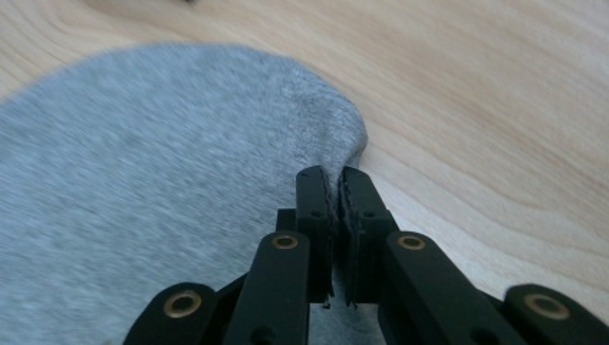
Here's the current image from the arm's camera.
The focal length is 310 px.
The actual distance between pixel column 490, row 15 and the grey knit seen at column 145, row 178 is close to 6 inches.
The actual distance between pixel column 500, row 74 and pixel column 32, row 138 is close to 8 inches.
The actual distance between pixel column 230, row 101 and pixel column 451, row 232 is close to 4 inches.
